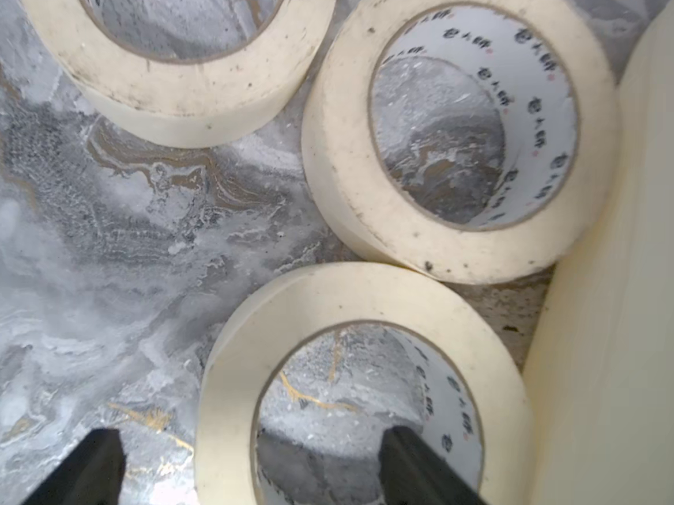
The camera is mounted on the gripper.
Could you estimate how much farther the surface at (520, 422) is from the camera than the surface at (665, 356) (millimetres)?
Answer:
30
Could you estimate how much farther the surface at (540, 1) is from the camera than the surface at (70, 242) (millimetres)?
Answer:
22
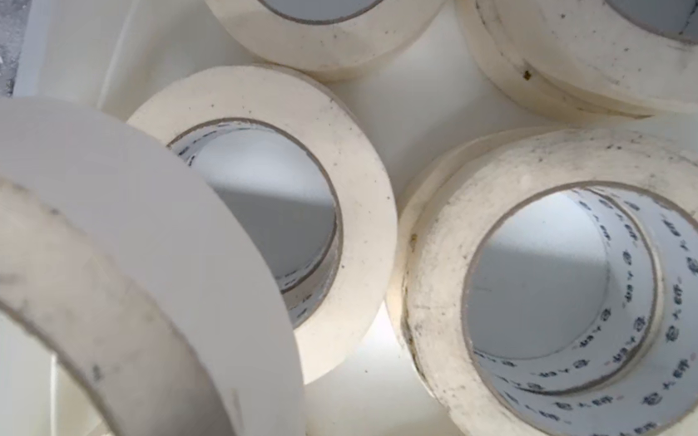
Could you estimate how much farther the surface at (517, 305) is from the camera than the surface at (548, 188) (millimetres)?
Answer:
75
Could you estimate how much farther the surface at (205, 30) is from the camera than the surface at (607, 17) (millimetres)?
Answer:
68
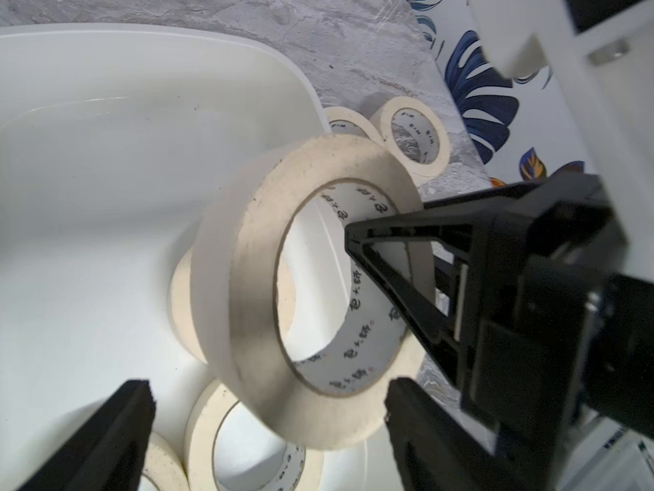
Could you estimate how much farther the surface at (397, 81) is from the camera than the surface at (216, 479) (millimetres)?
Answer:
261
Could you estimate how much farther the surface at (55, 410) is from the camera than the surface at (347, 229) (millimetres)?
Answer:
68
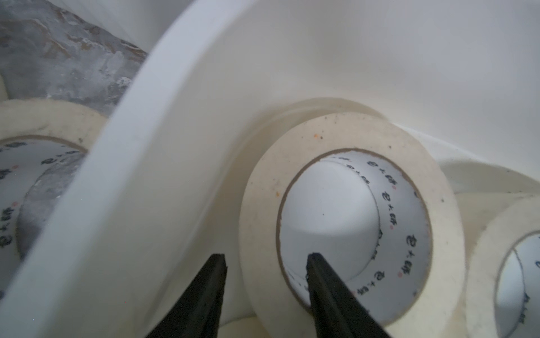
Could you estimate how much farther the surface at (95, 49) is from the camera than the surface at (45, 145) (millimetres)?
Answer:
35
